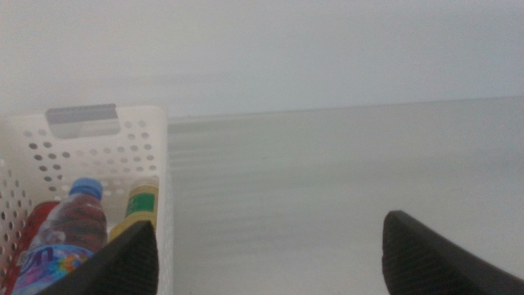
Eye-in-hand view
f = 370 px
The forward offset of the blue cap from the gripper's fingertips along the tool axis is 25.8 centimeters.
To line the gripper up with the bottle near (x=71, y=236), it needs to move 17.0 centimeters left.
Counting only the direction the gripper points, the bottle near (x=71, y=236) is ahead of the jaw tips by 17.7 centimeters.
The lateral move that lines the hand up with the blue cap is 19.1 centimeters left.
